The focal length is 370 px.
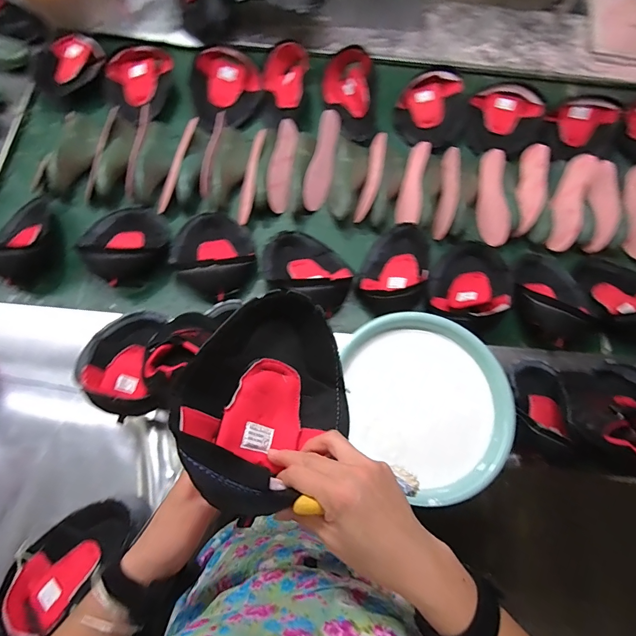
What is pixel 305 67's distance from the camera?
0.89m

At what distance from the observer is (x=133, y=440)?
0.66m

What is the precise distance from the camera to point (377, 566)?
0.860ft

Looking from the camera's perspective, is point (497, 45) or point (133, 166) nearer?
point (133, 166)

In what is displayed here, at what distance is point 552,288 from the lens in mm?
798

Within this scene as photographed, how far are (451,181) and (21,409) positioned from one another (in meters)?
0.99

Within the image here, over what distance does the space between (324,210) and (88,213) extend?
54.3cm

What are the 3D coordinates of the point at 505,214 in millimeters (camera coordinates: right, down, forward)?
(412, -227, 817)

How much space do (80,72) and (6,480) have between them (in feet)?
3.00

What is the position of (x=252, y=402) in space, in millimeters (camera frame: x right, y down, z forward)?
(-63, 82, 355)

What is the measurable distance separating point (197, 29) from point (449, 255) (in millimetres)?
861

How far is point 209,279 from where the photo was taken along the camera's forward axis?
2.461ft

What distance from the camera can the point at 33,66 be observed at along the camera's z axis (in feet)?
2.89

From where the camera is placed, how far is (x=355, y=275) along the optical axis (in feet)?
2.62

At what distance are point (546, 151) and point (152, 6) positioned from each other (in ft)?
3.53

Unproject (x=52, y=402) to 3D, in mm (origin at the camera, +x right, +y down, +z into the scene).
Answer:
(-482, 154, 666)

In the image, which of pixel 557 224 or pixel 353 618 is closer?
pixel 353 618

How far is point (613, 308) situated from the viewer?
800mm

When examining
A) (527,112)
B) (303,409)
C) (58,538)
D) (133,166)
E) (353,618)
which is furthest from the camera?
(527,112)

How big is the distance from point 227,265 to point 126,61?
613 millimetres

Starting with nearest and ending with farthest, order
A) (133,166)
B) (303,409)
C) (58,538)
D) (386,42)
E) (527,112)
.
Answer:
1. (303,409)
2. (58,538)
3. (133,166)
4. (527,112)
5. (386,42)

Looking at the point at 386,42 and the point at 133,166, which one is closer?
the point at 133,166

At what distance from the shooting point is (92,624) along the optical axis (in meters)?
0.31
